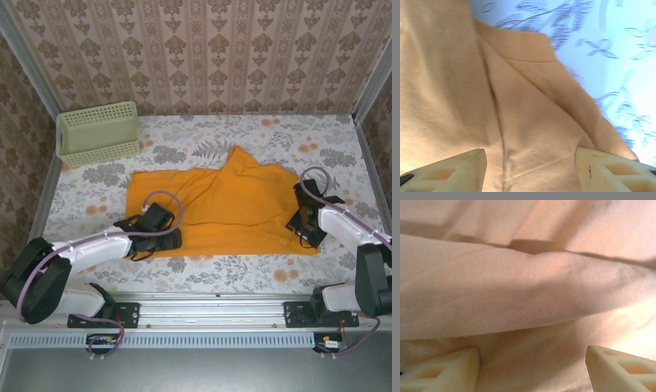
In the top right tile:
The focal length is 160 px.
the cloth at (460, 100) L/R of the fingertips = left
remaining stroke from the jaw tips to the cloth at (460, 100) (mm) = 25
